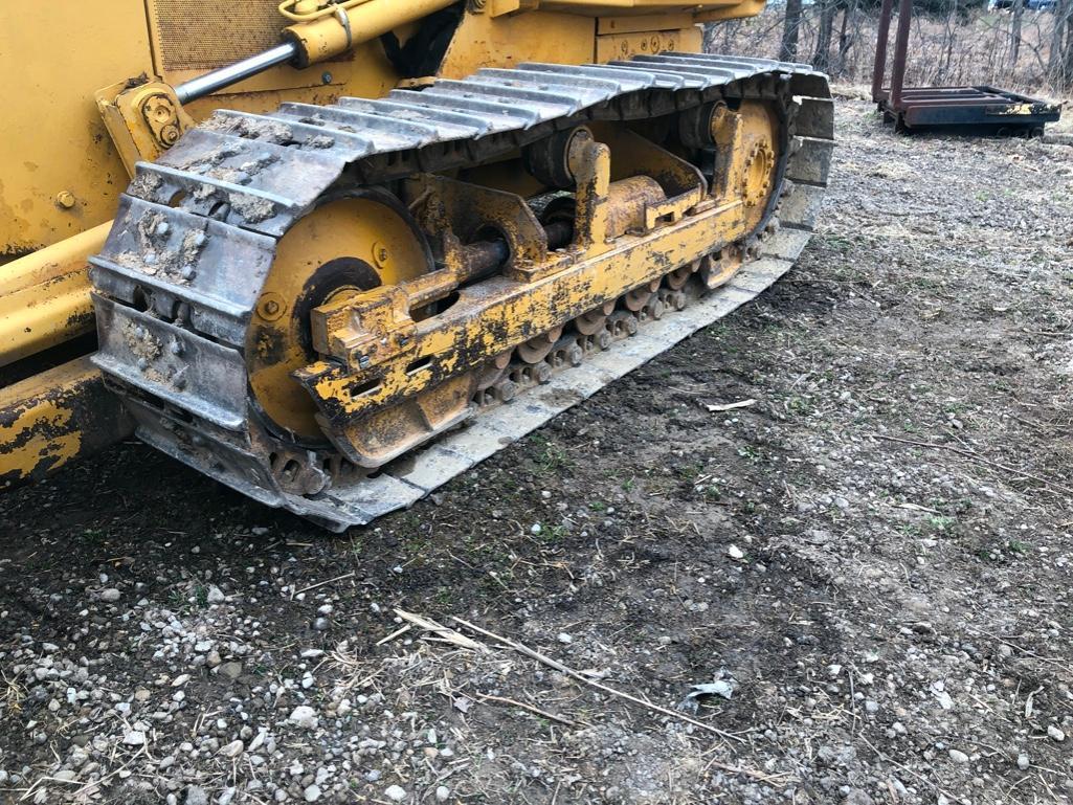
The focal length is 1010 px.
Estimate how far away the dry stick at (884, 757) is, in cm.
264.8
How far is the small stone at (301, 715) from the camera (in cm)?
276.4
